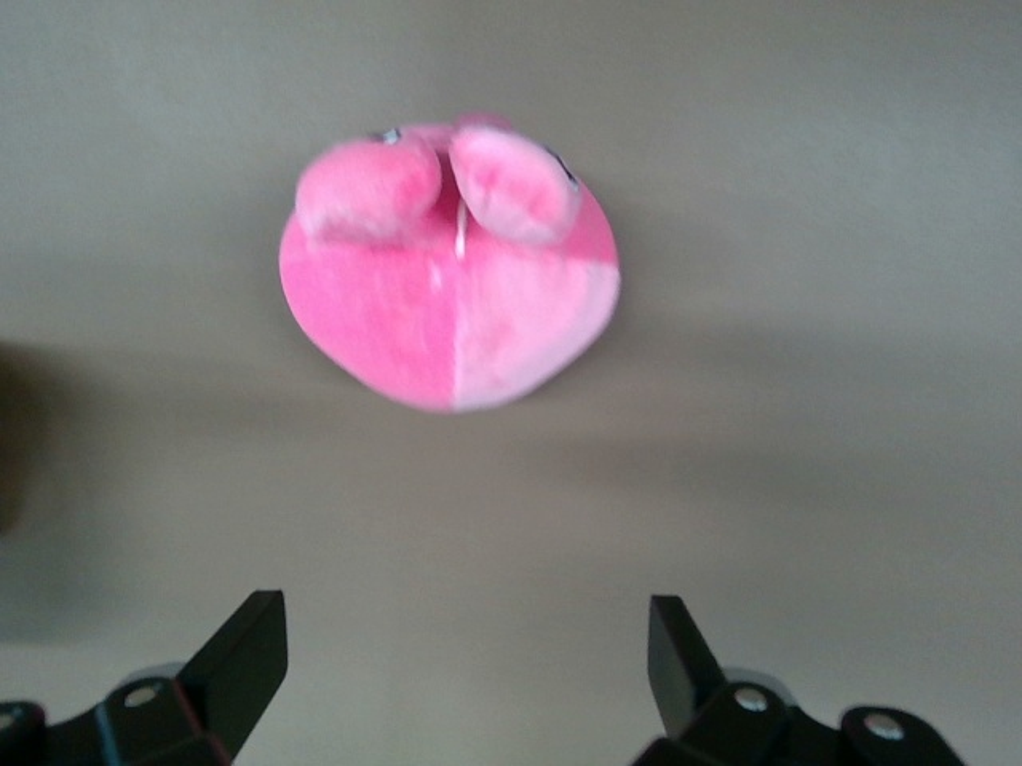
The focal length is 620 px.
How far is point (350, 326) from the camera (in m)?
0.307
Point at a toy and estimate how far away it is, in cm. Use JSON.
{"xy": [449, 259], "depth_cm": 27.1}
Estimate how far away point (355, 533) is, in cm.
47.4
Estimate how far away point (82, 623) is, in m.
0.497
